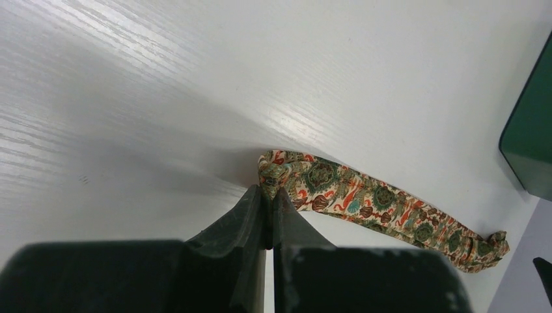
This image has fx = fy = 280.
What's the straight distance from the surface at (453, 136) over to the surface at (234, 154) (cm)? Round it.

29 cm.

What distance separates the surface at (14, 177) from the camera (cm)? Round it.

12 cm.

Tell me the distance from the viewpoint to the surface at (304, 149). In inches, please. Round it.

8 in.

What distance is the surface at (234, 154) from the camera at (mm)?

178 mm.

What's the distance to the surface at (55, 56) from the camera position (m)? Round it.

0.12 m.

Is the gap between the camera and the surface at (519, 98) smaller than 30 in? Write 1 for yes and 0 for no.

1

